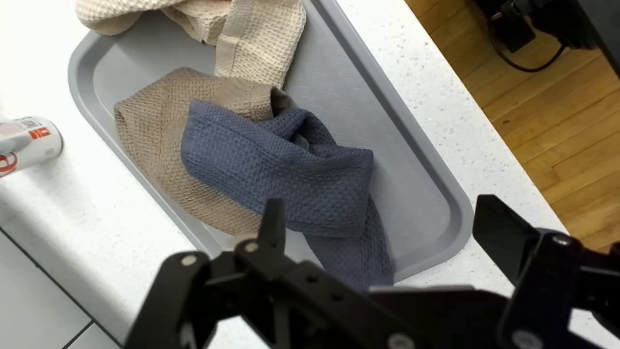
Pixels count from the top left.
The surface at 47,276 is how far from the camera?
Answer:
55.2 centimetres
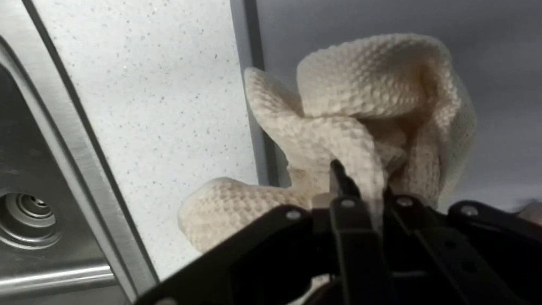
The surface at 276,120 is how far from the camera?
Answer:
16.8 centimetres
